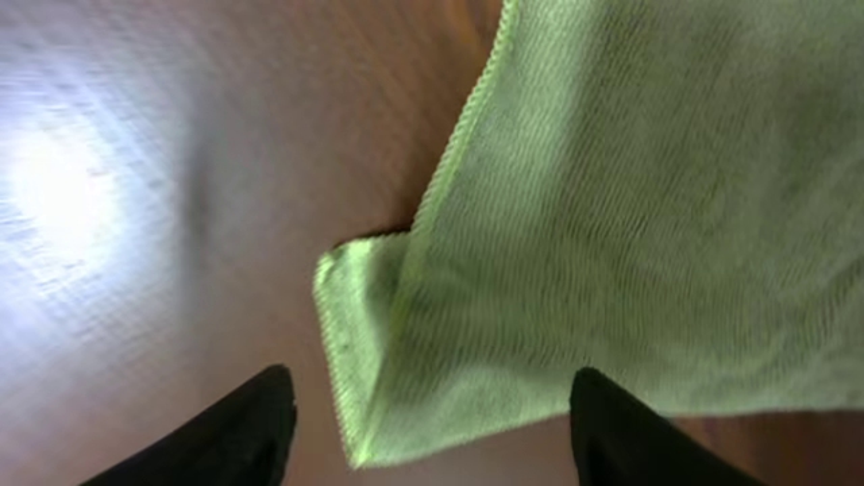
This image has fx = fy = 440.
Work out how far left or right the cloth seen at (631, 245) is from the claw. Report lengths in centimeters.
right: 6.8
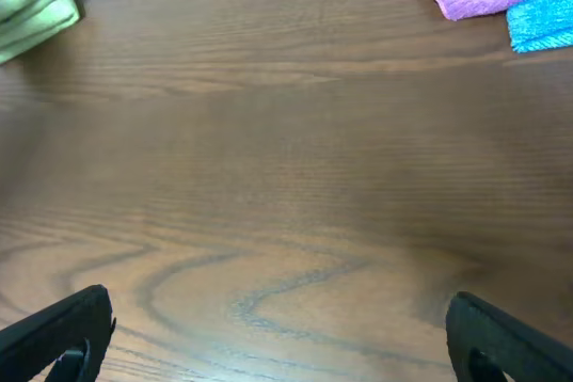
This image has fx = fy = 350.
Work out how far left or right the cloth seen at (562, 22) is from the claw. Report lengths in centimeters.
right: 22.9
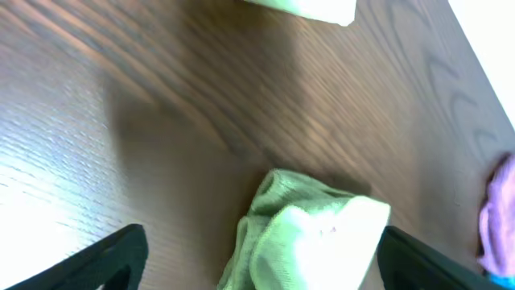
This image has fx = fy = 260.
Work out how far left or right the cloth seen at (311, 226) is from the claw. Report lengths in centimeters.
right: 4.2
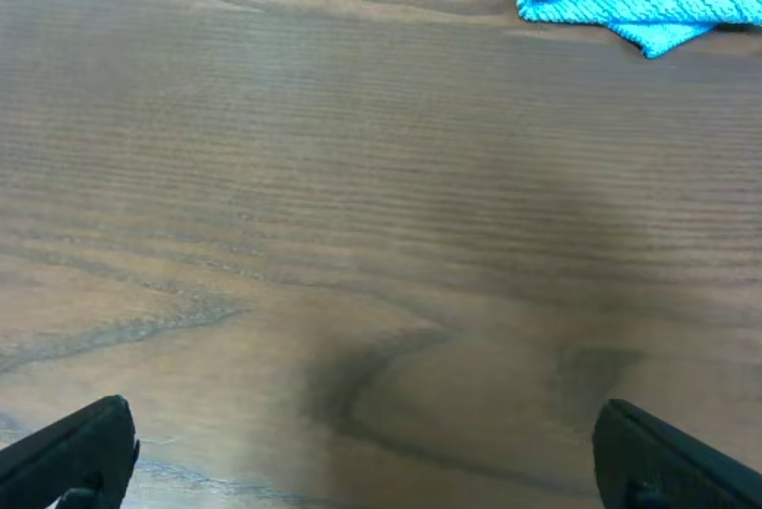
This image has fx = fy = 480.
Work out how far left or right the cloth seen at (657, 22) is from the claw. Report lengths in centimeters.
right: 16.5
